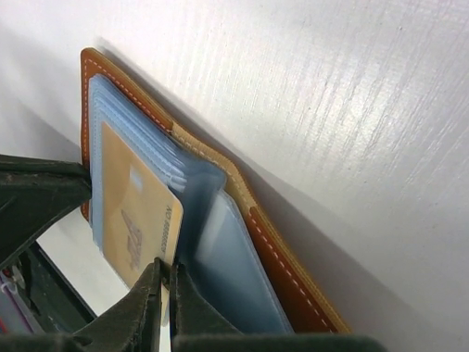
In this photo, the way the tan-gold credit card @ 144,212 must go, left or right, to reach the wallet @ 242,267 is right.
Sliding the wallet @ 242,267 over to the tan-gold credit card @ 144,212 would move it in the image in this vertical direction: up.
